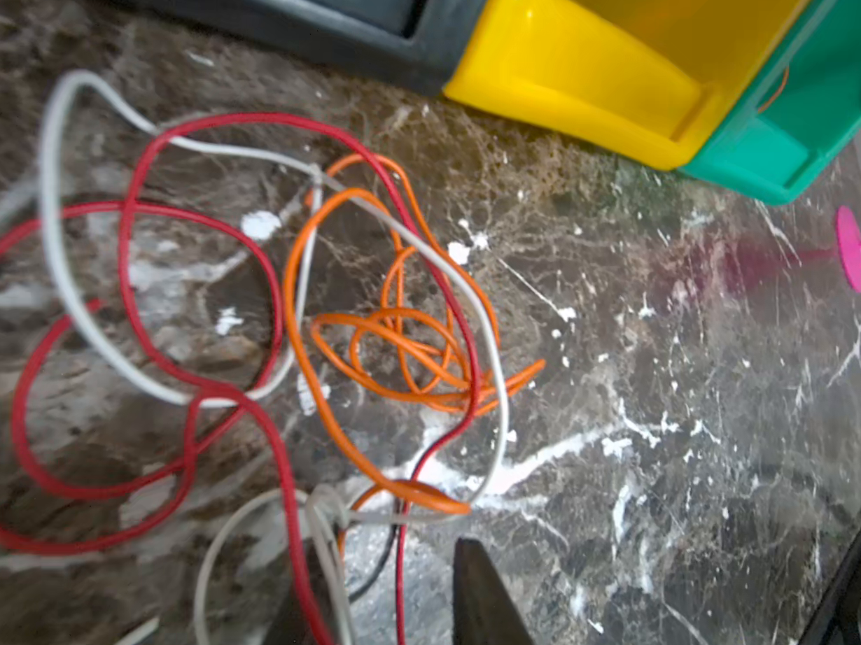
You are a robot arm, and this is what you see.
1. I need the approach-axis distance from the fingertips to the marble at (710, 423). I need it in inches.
4.7 in forward.
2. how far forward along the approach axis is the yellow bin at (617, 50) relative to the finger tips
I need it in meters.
Still 0.088 m.
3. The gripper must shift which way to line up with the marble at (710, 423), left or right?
right
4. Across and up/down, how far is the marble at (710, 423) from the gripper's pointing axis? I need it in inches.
Move 6.1 in right and 2.6 in down.
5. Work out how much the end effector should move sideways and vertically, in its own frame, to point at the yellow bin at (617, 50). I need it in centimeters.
Move 6.4 cm right and 8.7 cm up.
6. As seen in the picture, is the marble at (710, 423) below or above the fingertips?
The marble at (710, 423) appears above the fingertips in the picture.
